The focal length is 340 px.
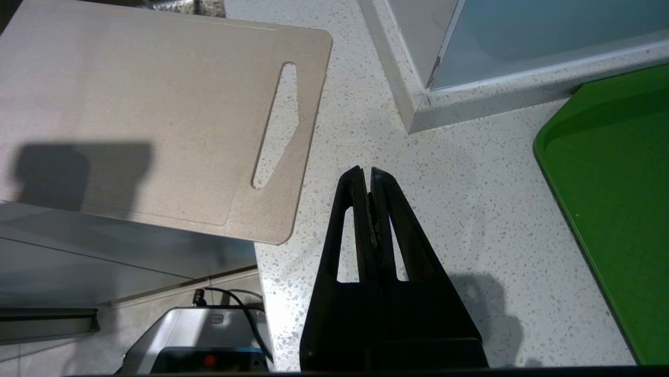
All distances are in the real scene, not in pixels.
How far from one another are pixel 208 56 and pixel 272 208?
203 millimetres

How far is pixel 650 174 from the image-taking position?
324mm

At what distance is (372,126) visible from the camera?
35.2cm

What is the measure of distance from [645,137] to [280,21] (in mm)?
417

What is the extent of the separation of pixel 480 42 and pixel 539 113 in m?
0.142

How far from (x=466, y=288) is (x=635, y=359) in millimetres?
142

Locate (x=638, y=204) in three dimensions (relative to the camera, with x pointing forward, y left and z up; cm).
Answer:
(31.4, -28.9, -1.2)

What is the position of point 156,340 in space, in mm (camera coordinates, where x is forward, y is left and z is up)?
(935, 508, -419)

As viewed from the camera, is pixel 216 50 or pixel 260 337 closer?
pixel 216 50

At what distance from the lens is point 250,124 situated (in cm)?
35.4

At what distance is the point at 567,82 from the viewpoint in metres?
0.322

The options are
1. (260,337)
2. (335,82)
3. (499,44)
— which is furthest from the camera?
(260,337)

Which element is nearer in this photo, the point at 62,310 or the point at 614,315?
the point at 614,315

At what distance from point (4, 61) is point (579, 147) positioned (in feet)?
2.095

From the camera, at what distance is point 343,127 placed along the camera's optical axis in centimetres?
35.2

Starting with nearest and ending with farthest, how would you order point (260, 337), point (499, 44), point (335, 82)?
point (499, 44) < point (335, 82) < point (260, 337)

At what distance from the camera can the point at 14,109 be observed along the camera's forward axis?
1.177 feet

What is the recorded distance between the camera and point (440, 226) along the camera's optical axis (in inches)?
12.35

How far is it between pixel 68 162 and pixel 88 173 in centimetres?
2.6

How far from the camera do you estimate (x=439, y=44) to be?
0.856ft

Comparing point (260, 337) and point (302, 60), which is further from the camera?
point (260, 337)

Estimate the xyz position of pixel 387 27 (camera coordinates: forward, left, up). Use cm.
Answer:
(33.8, -5.2, 16.6)

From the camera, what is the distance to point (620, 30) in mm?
291
